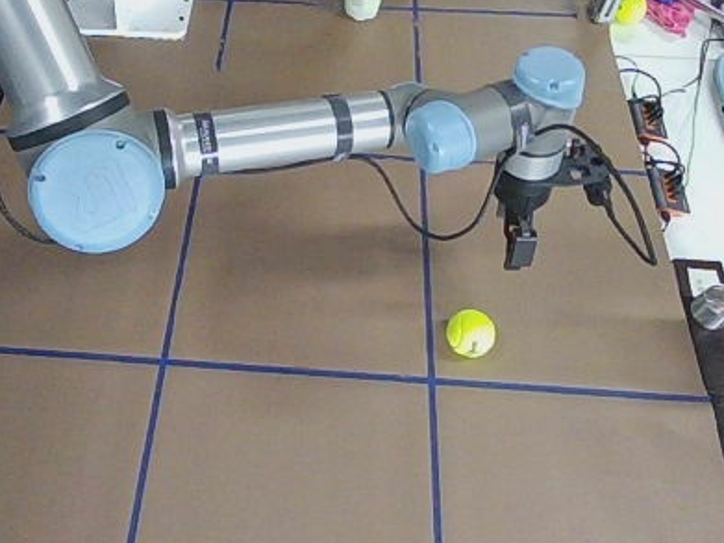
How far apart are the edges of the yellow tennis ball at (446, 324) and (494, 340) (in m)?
0.068
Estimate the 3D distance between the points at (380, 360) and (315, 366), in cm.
9.7
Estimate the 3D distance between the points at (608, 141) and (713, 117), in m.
0.344
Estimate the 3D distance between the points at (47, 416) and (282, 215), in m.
0.471
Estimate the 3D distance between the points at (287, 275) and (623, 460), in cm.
54.1
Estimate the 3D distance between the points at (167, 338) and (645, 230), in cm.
80.3
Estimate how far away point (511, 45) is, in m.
1.404
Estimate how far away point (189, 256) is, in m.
1.121
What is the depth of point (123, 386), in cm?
100.2
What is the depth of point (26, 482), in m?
0.928
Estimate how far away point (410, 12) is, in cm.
145.4
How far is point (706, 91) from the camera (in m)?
1.466
